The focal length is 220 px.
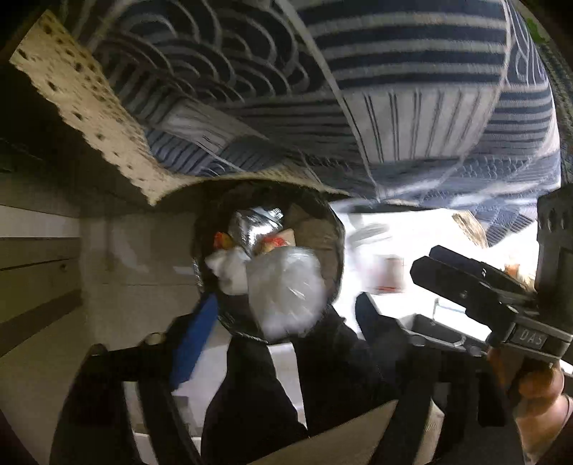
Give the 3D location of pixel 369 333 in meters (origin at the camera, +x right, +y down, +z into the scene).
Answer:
(0.039, 0.044, 0.092)

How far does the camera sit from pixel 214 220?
12.08 inches

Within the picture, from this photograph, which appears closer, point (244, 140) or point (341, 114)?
point (341, 114)

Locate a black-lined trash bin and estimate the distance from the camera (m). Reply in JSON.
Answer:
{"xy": [333, 229], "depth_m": 0.362}

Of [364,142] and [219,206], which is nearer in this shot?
[364,142]

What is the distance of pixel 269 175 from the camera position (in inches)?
10.70

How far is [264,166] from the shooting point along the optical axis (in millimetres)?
240

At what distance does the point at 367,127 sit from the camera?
0.092 m

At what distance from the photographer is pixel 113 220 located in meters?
0.642

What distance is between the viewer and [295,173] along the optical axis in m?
0.267

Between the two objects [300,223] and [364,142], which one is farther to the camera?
[300,223]

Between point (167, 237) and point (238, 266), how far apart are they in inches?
20.45

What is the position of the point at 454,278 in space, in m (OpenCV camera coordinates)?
(0.093, 0.022, 0.096)

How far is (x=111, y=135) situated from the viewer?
4.15 inches

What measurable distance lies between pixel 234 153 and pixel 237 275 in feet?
0.692

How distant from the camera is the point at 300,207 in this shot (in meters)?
0.380

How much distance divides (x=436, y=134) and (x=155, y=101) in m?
0.157

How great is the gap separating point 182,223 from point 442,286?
797 millimetres
